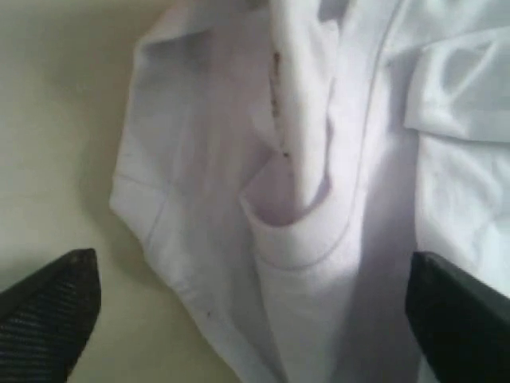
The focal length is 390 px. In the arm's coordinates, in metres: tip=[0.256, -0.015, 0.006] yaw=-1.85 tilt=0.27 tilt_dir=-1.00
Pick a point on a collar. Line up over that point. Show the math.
Collar: pixel (299, 239)
Spot straight below the gripper: (258, 278)
Gap right in the picture ≈ 0.009 m
Gap up in the picture ≈ 0.016 m
Picture right, in the arm's axes = (cos(yaw), sin(yaw)) = (cos(-1.85), sin(-1.85)) = (-0.276, -0.961)
Picture up, in the arm's axes = (-sin(yaw), cos(yaw)) = (0.961, -0.276)
Move = gap right × picture right + gap up × picture up = 0.009 × (-0.276, -0.961) + 0.016 × (0.961, -0.276) = (0.013, -0.013) m
Target = tip + move = (0.256, -0.015) + (0.013, -0.013) = (0.269, -0.028) m
Length of the move = √(0.013² + (-0.013)²) = 0.018 m
Lined up to begin with (within 0.02 m)? 0.018 < 0.02, so yes
